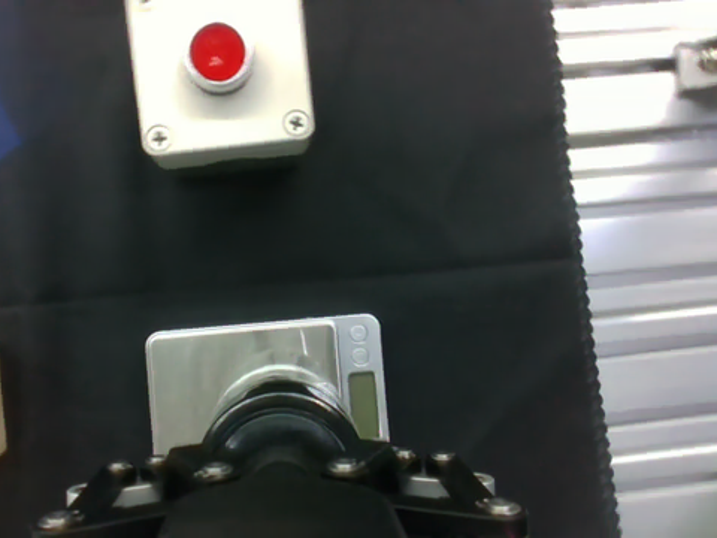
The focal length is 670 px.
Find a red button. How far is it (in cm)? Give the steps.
Position in the image: (217, 51)
Edge pixels: (198, 33), (237, 72)
Size in the image = √((237 - 198)² + (72 - 33)²) = 55 px
True size ≈ 2.2 cm
Distance from the camera = focal length × true size / size in the image = 670 × 2.2 / 55 = 26.8 cm
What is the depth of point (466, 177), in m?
0.382
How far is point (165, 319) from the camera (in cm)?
37.4
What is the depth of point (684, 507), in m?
0.389
